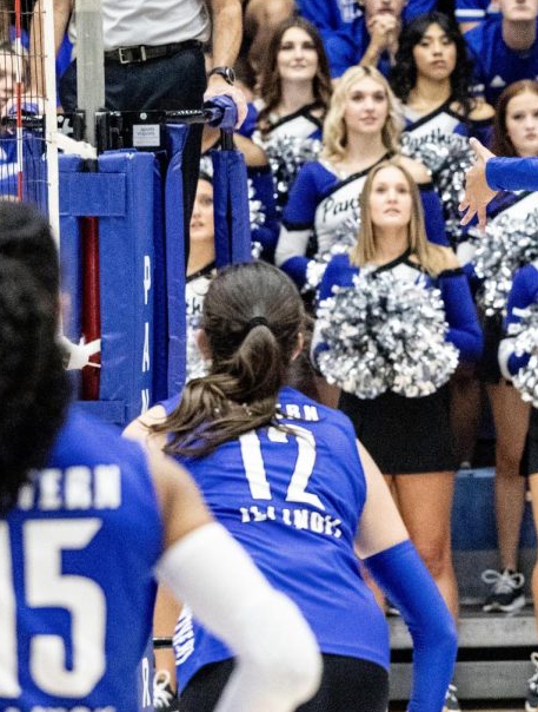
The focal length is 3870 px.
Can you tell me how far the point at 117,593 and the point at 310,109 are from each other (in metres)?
13.1

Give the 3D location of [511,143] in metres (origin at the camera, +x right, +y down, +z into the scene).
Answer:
(1.04, -0.91, 16.54)

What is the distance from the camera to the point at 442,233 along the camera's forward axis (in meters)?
16.5

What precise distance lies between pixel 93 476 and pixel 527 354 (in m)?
10.8

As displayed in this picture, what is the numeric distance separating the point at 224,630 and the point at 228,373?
280 centimetres

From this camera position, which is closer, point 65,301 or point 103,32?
point 65,301

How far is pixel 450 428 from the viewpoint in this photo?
52.0 feet

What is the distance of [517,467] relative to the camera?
655 inches

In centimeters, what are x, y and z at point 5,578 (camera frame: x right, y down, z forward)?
(-33, 28, 482)

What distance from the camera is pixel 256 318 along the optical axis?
7.82 metres

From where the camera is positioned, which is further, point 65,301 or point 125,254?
point 125,254

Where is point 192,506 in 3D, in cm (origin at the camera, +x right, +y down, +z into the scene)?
(-10, 20, 508)

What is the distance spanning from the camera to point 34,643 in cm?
484

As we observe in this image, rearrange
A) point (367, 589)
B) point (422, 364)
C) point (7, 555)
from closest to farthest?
point (7, 555)
point (367, 589)
point (422, 364)

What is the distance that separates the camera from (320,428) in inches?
311

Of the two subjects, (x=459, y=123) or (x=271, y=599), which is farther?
(x=459, y=123)

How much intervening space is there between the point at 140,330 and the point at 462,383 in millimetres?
6540

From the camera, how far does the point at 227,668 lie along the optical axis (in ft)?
24.5

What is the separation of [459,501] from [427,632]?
9.45 m

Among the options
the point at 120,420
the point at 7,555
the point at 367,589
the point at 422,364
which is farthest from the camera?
the point at 422,364

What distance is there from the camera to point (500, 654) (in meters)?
16.6

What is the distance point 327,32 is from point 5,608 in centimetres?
1532

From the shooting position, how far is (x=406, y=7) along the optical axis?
1941 cm
